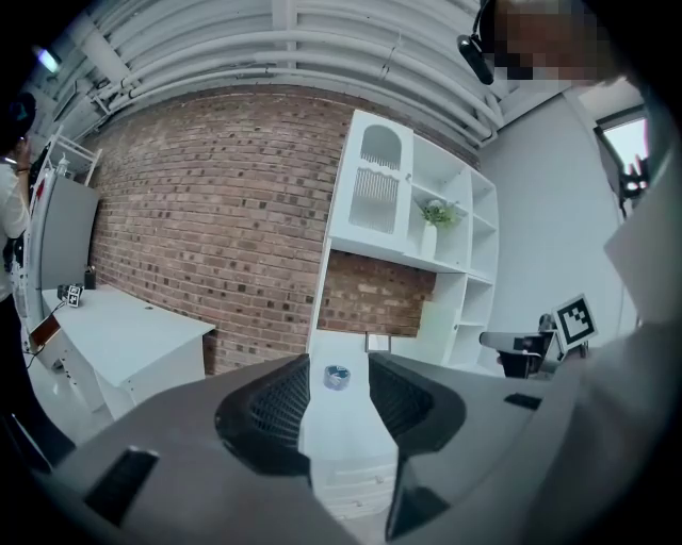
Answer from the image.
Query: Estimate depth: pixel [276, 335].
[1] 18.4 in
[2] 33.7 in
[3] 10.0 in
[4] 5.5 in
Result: 2
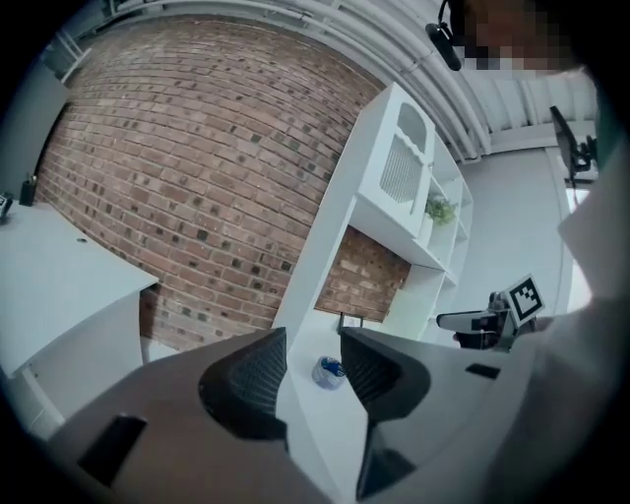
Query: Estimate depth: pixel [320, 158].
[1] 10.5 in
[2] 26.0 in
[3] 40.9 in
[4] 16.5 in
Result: 2
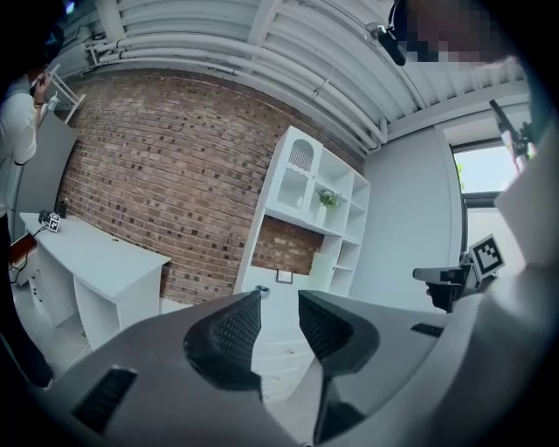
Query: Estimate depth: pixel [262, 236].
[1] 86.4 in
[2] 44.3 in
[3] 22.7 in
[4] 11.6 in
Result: 2
